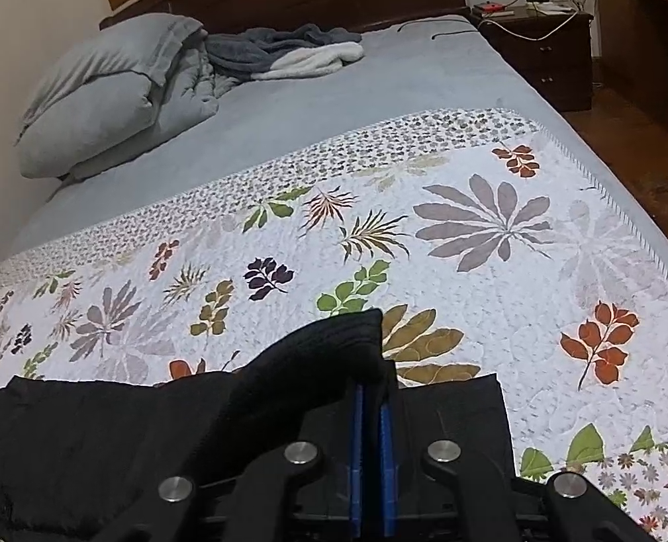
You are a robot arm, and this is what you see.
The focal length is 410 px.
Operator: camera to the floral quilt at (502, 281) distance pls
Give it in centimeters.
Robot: 36.4
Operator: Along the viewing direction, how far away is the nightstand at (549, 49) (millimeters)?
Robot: 1377
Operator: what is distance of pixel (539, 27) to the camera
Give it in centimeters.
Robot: 132.8
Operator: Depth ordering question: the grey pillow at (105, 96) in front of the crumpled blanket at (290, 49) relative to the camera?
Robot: yes
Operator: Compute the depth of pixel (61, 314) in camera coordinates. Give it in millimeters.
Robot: 679
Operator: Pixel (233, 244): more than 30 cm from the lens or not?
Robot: yes
